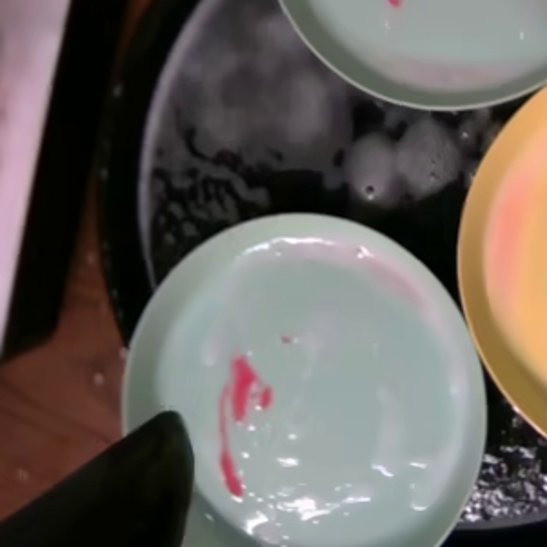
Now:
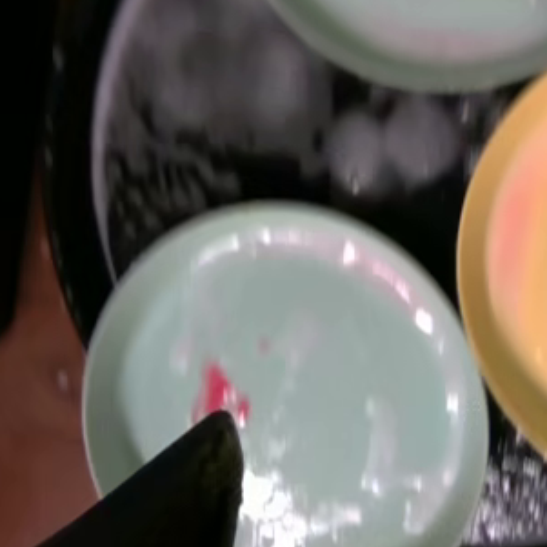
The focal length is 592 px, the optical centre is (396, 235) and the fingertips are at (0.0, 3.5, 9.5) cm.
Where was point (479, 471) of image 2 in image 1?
[477, 453]
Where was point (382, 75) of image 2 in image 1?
[396, 99]
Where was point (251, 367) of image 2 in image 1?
[275, 361]
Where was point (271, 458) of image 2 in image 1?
[290, 444]
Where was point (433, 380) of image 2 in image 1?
[438, 370]
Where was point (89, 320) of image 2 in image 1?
[131, 321]
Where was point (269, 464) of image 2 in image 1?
[288, 449]
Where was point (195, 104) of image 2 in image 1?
[233, 129]
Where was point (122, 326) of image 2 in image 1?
[161, 323]
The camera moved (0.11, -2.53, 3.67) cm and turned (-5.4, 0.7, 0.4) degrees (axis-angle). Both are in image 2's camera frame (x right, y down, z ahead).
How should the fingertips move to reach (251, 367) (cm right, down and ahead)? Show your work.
Same point in image 1: (275, 361)
Lens distortion: small
With the camera's turn undone = (275, 361) rotated by (5.4, -0.7, -0.4) degrees = (270, 305)
Disparity in y = 305 - 367 = -62 px
Pixels from centre = 305 - 235 = 70 px
Depth = (focal length · move down - pixels from centre · move ahead) / disparity = (592 · (-2.53) - 70 · 3.67) / (-62) = (-1497.76 - 256.9) / (-62) = -1754.66 / (-62) = 28.3 cm
Right of the camera = (x - centre x) · depth / focal length = (251 - 396) · 28.3 / 592 = -6.9 cm
Down from the camera = (y - centre y) · depth / focal length = (367 - 235) · 28.3 / 592 = 6.3 cm
From the fingertips = (right, down, depth) - fingertips = (-6.9, 6.3, 28.3) - (0.0, 3.5, 9.5) = (-6.9, 2.8, 18.8) cm
Between the fingers? no
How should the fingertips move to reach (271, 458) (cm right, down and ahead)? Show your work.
Same point in image 1: (290, 444)
Lens distortion: small
With the camera's turn undone = (290, 444) rotated by (5.4, -0.7, -0.4) degrees = (287, 384)
Disparity in y = 384 - 458 = -74 px
Pixels from centre = 384 - 235 = 149 px
Depth = (focal length · move down - pixels from centre · move ahead) / disparity = (592 · (-2.53) - 149 · 3.67) / (-74) = (-1497.76 - 546.83) / (-74) = -2044.59 / (-74) = 27.6 cm
Right of the camera = (x - centre x) · depth / focal length = (271 - 396) · 27.6 / 592 = -5.8 cm
Down from the camera = (y - centre y) · depth / focal length = (458 - 235) · 27.6 / 592 = 10.4 cm
From the fingertips = (right, down, depth) - fingertips = (-5.8, 10.4, 27.6) - (0.0, 3.5, 9.5) = (-5.8, 6.9, 18.1) cm
Between the fingers? no
